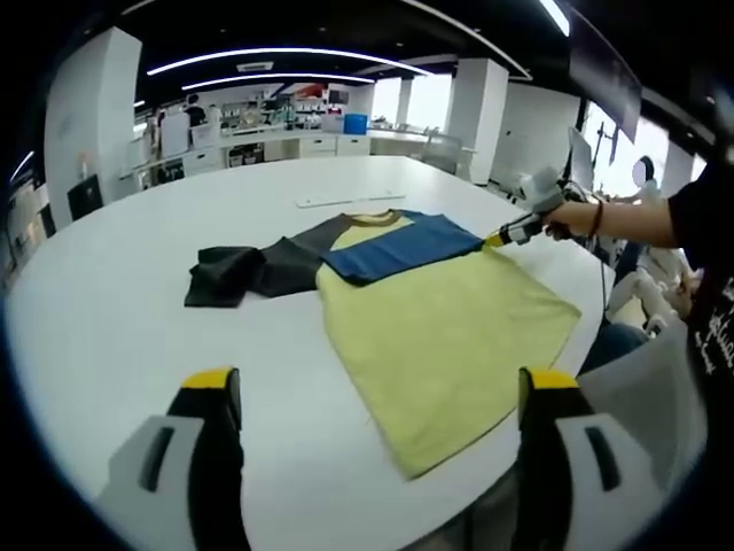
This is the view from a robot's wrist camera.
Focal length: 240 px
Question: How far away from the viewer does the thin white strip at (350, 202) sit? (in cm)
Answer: 56.7 centimetres

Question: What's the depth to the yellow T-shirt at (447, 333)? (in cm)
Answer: 26.6 centimetres

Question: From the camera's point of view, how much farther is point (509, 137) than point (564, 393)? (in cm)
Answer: 398.2 centimetres

